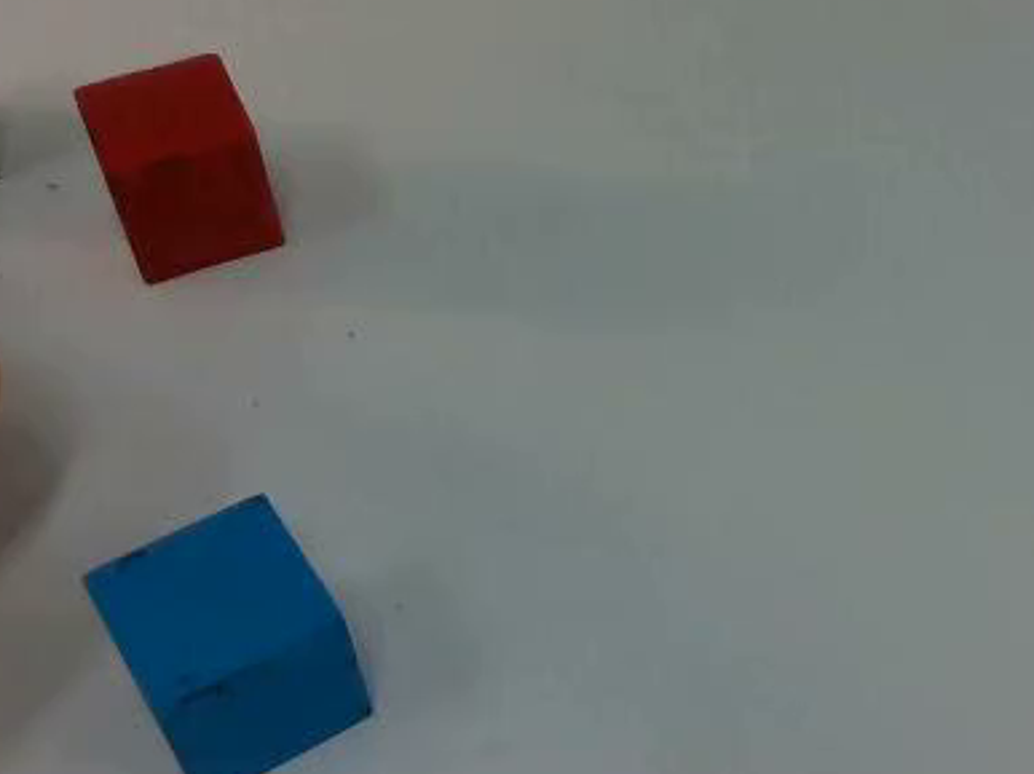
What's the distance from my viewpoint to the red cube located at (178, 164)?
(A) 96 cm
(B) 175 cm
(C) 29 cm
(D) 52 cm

D

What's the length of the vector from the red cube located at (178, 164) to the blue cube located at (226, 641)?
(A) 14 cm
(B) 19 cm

B

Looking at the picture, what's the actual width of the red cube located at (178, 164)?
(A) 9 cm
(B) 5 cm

B

